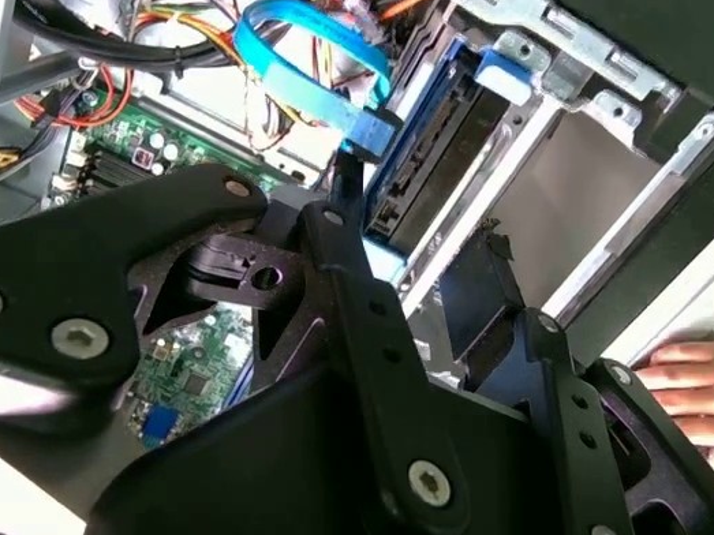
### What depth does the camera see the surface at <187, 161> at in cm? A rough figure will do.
32 cm

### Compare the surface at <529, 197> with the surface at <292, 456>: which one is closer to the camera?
the surface at <292, 456>

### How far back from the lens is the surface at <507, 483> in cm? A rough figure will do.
8 cm

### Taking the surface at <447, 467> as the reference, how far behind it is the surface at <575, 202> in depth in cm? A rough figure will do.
16 cm

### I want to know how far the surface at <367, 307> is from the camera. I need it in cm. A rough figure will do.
9 cm

